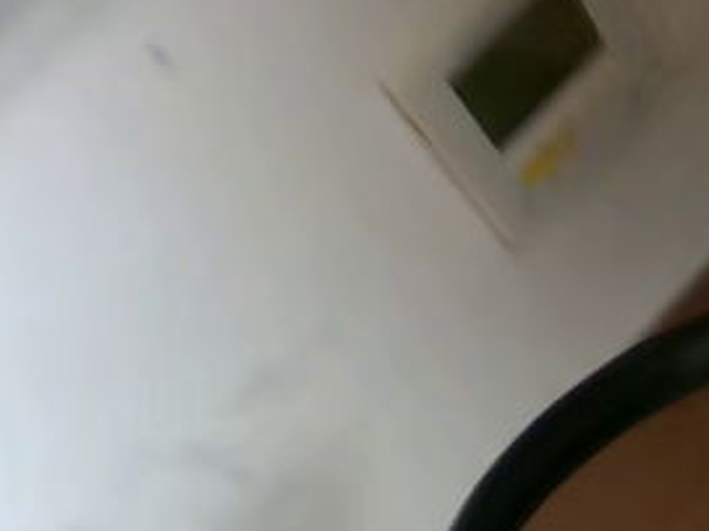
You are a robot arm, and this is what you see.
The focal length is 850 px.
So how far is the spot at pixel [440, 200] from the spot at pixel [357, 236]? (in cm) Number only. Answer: 4.9
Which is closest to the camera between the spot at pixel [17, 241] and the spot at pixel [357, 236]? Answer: spot at pixel [17, 241]
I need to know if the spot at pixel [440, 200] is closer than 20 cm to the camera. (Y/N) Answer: N
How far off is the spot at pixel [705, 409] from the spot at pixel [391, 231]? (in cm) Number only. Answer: 22.2
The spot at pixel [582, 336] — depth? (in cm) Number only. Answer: 52.0
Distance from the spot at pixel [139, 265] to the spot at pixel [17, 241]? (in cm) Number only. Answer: 5.0
